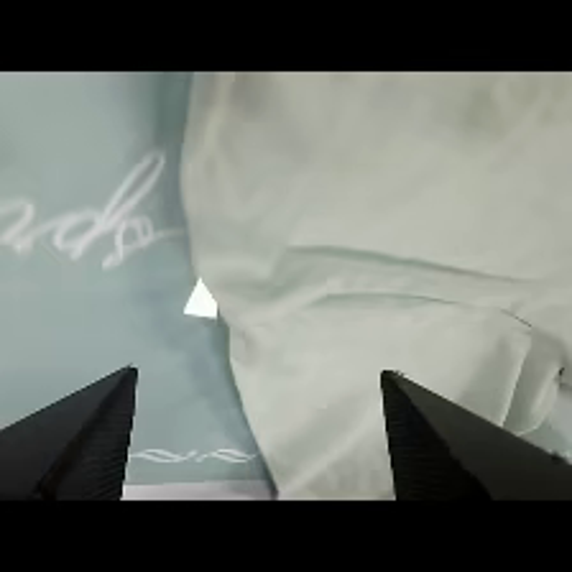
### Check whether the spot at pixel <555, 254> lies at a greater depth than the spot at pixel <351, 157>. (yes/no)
yes

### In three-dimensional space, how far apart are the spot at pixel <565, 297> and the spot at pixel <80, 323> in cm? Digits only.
24.2

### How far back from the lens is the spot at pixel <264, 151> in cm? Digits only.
20.6

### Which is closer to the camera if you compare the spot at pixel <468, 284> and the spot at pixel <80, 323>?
spot at pixel <80, 323>

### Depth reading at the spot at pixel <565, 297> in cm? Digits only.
31.7

